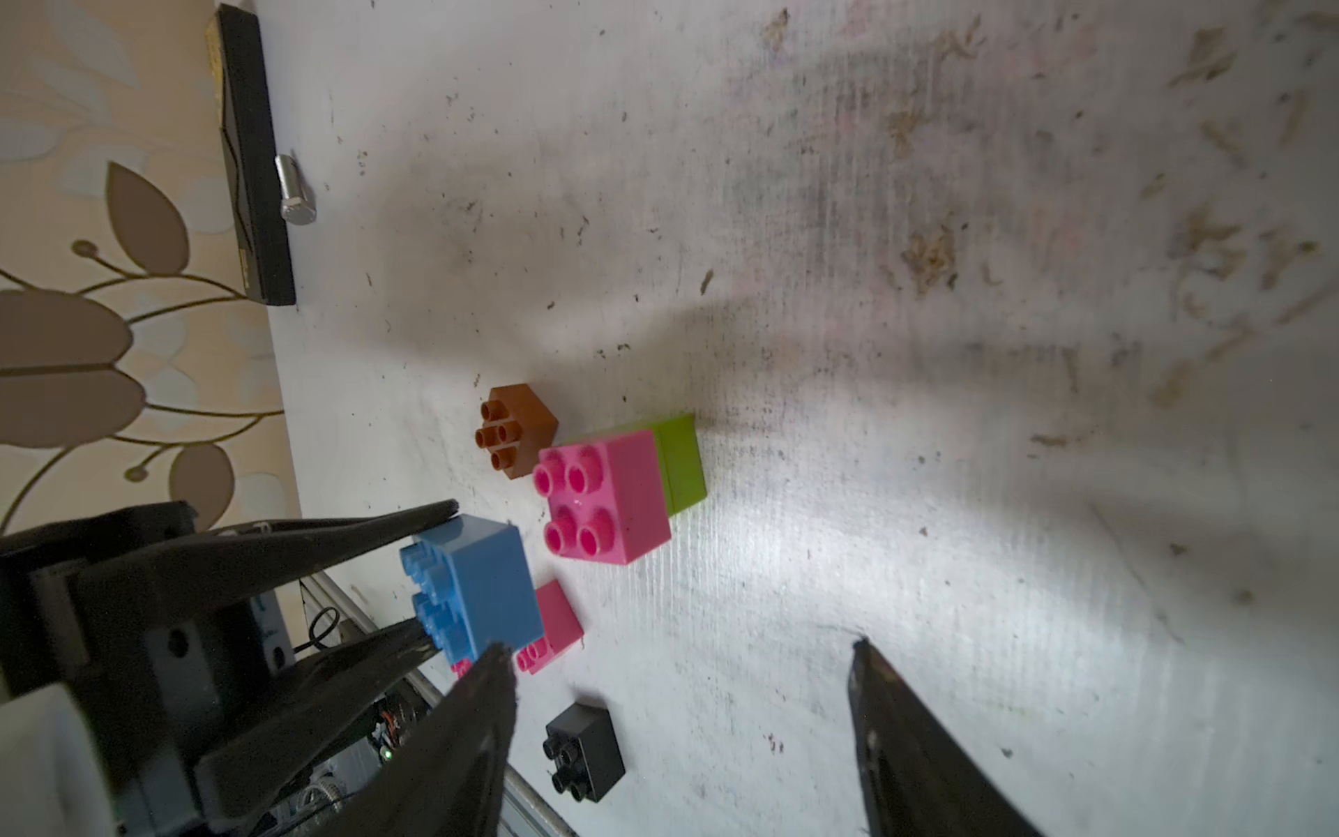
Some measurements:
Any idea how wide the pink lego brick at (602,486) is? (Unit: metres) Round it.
I'd estimate 0.03 m.
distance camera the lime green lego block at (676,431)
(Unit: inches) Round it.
The camera is 6 in from the lime green lego block at (676,431).
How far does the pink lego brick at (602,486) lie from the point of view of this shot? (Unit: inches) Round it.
That's 5 in.
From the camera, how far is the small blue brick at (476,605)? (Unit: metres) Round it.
Around 0.15 m.
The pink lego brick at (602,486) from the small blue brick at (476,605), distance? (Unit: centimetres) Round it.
Estimated: 6 cm.
